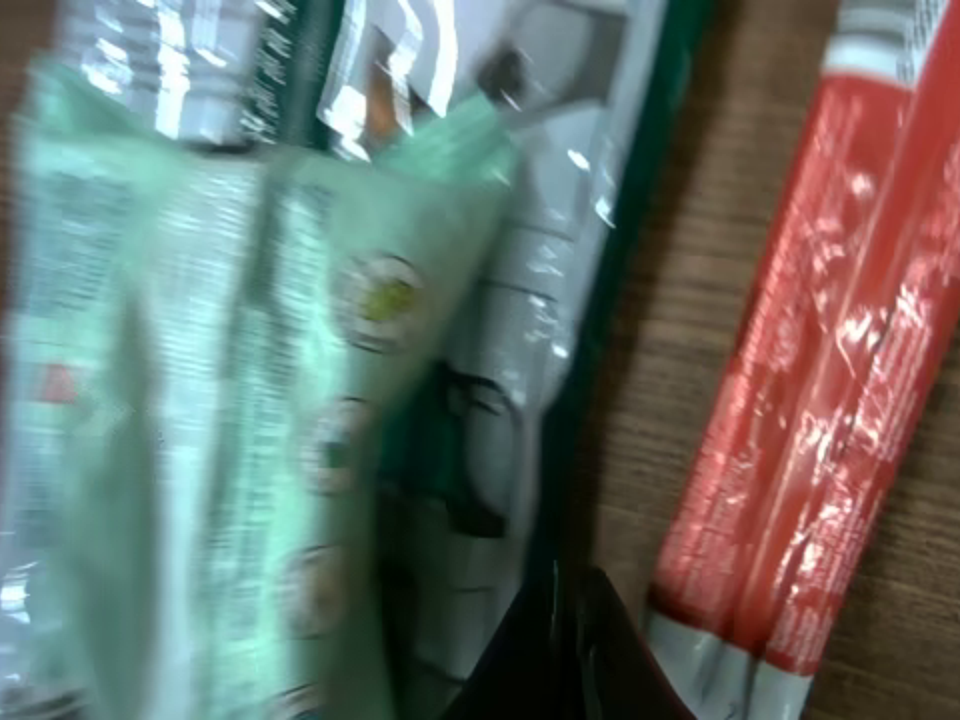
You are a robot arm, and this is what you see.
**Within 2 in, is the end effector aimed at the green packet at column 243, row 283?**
no

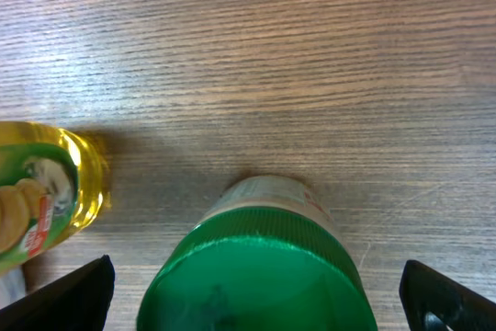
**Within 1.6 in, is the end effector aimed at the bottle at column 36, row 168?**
no

